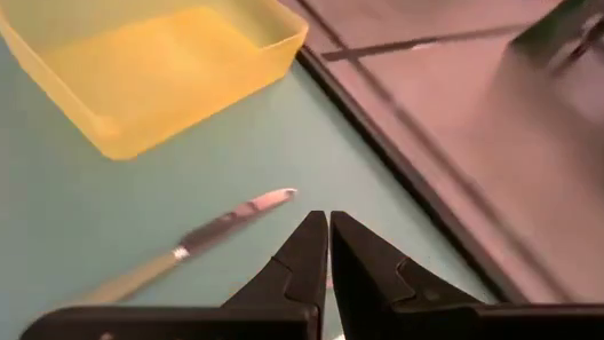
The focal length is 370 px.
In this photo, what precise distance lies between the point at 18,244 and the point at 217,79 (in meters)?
0.206

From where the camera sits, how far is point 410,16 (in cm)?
246.4

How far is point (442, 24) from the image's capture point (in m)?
2.522

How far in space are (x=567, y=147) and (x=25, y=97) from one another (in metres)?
2.426

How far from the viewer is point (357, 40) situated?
213.6 centimetres

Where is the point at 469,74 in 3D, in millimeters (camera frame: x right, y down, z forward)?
(1005, -570, 2227)

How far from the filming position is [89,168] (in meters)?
0.317

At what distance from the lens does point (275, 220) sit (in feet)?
1.110

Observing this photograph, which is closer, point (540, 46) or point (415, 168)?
point (415, 168)

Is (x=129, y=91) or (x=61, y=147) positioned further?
(x=129, y=91)

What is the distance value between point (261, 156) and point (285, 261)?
0.306 metres

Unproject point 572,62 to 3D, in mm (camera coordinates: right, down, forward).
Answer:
(1958, -778, 2673)

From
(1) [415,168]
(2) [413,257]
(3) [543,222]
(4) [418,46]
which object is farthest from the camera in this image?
(4) [418,46]

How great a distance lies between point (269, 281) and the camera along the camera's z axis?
0.215 feet

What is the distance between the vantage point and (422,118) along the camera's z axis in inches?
73.65

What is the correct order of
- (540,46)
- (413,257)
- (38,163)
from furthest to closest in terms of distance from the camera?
(540,46) > (413,257) > (38,163)

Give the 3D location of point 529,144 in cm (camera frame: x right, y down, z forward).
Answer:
(120.6, -13.4, 197.3)

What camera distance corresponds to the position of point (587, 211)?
69.78 inches

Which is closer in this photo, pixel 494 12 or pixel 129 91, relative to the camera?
pixel 129 91

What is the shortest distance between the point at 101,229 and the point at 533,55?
3025mm

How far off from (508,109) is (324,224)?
7.757 feet

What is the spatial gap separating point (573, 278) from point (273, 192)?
5.496 feet

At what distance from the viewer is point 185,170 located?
0.343 metres
